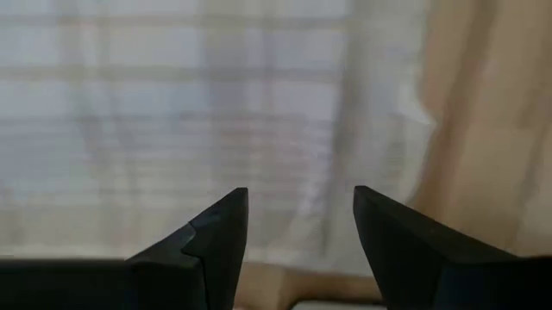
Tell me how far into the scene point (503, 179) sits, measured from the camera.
About 15.6 cm.
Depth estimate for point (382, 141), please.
About 15.2 cm.
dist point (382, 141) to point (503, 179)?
About 7.4 cm.
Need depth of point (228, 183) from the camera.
About 15.7 cm.
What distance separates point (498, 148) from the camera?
About 15.2 cm.
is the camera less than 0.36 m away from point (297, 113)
Yep.
